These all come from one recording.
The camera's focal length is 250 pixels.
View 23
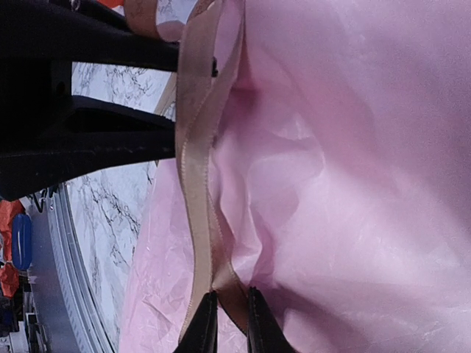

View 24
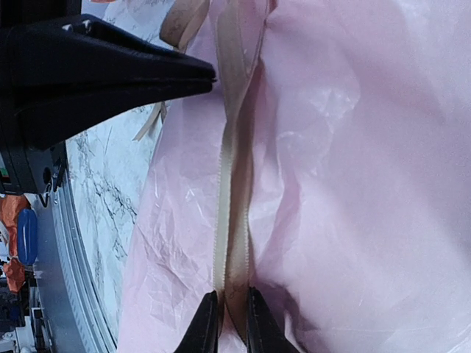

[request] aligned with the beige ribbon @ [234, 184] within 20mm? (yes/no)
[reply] no
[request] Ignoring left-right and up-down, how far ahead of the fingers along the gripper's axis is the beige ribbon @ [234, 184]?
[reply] 20mm
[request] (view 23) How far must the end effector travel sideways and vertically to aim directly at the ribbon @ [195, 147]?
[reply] 13mm left / 58mm up
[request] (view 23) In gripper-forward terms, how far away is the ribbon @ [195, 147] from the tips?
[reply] 22mm
